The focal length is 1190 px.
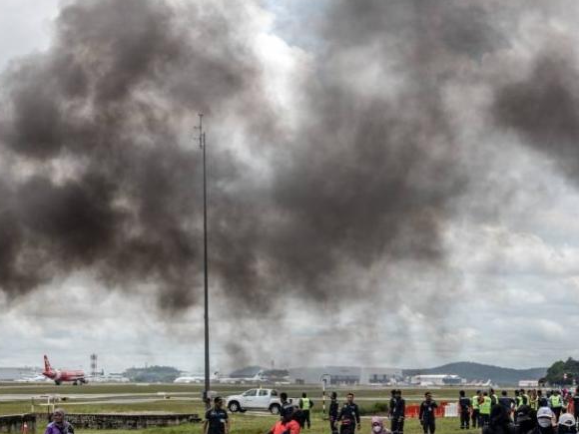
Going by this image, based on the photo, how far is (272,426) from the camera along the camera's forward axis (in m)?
49.7

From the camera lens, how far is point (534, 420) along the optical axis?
15909 millimetres

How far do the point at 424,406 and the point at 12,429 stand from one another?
18258 millimetres

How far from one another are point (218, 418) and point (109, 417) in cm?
2493

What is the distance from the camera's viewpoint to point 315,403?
7960cm

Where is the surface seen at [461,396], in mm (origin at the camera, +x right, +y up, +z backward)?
(6894, -7198, -47160)

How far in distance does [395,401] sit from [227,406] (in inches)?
1242

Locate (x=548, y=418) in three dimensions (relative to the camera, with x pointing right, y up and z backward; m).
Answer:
(3.39, -2.64, -15.38)

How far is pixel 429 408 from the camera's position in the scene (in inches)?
1503

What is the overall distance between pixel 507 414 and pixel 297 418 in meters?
5.09

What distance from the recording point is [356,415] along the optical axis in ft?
115

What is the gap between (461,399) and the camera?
4703 cm

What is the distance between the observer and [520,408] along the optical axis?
51.9ft

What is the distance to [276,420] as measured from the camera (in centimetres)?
5583

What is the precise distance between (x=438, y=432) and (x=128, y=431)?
41.1ft

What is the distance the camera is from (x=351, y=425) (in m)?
19.6

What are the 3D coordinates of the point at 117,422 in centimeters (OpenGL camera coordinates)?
(-747, -894, -5172)
